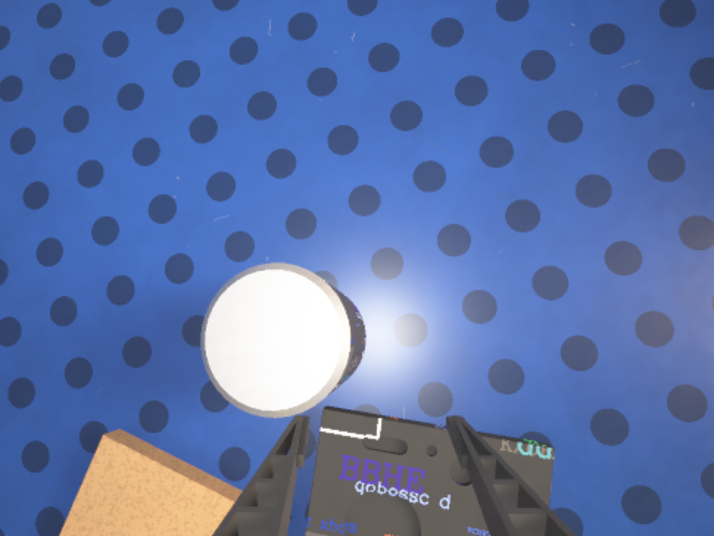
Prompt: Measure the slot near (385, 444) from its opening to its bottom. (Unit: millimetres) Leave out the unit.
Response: 5

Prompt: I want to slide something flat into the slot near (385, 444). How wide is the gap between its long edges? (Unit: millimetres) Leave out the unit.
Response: 10

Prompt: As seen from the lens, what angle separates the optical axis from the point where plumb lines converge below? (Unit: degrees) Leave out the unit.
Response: 10

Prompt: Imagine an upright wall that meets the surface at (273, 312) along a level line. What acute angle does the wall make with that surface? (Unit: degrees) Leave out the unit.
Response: 90

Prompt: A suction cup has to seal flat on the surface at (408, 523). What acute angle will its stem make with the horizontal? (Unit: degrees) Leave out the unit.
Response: 89

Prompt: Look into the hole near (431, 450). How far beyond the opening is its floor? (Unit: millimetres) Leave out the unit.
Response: 3

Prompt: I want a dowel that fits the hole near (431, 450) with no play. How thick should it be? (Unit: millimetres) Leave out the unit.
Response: 7

